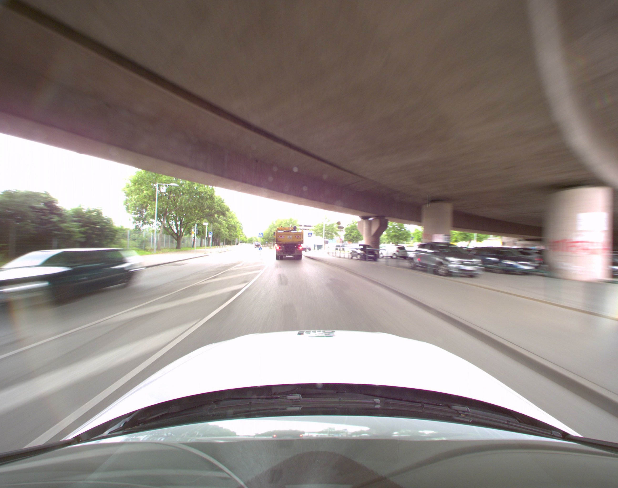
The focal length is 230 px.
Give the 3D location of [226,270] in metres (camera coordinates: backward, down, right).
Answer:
(-13.28, 1.57, -4.99)

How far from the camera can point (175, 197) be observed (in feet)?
104

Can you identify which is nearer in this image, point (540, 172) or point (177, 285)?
point (177, 285)

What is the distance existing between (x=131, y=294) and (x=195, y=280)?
9.16 feet

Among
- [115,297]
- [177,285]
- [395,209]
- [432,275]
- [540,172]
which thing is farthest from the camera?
[395,209]

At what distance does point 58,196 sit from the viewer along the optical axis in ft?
53.8

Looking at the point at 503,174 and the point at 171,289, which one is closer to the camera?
the point at 171,289

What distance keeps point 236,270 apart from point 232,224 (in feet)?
213

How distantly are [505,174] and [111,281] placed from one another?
670 inches

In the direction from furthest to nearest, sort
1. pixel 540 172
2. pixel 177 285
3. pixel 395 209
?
pixel 395 209
pixel 540 172
pixel 177 285

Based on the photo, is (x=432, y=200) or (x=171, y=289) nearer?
(x=171, y=289)

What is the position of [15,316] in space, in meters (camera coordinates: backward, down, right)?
(-5.00, 1.57, -6.45)

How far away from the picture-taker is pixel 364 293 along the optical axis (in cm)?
686

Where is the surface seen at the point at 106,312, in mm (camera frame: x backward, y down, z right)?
(-5309, 1592, -4737)

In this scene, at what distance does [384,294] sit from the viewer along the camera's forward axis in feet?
22.0

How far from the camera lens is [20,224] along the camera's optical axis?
14.2 meters

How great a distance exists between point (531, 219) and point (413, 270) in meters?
21.3

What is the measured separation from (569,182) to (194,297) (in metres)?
17.6

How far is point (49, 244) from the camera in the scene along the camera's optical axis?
15023 mm

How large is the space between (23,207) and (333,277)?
19.2 meters

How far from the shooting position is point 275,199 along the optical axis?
72.7 feet

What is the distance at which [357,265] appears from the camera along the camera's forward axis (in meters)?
14.4

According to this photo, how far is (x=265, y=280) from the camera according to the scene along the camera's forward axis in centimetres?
960
